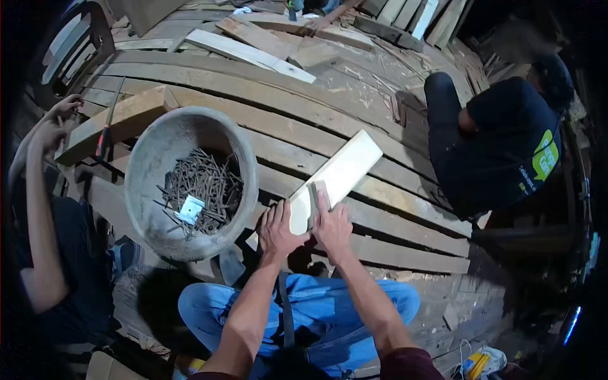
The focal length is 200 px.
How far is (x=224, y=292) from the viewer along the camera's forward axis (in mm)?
329

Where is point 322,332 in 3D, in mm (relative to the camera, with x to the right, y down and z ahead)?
(40, 406, 437)

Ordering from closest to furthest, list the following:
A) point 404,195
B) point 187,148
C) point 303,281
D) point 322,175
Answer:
point 187,148 → point 303,281 → point 322,175 → point 404,195

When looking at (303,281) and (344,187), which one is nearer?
(303,281)

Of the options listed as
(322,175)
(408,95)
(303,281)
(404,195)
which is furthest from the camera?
(408,95)

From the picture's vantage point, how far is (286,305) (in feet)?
1.30

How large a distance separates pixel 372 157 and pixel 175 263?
746 millimetres

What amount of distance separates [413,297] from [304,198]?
387 mm

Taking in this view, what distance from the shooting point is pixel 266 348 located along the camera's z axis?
0.31 meters

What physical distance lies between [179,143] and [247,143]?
0.20m

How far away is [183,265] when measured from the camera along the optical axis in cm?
53.3

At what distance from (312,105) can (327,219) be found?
0.36 m

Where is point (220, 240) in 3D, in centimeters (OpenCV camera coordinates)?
(-14.5, 8.6, 29.2)

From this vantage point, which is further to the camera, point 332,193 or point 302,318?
point 332,193

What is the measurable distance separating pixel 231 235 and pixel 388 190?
516mm

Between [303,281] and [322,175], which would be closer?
[303,281]

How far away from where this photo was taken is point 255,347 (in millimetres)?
226

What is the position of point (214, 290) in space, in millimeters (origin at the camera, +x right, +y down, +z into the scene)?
(-186, 203, 316)

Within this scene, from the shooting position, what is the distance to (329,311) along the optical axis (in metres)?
0.41

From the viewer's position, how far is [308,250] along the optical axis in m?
0.64

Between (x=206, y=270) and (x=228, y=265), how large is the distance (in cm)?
15.0

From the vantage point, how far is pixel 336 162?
0.55 metres

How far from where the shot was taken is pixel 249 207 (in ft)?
1.04
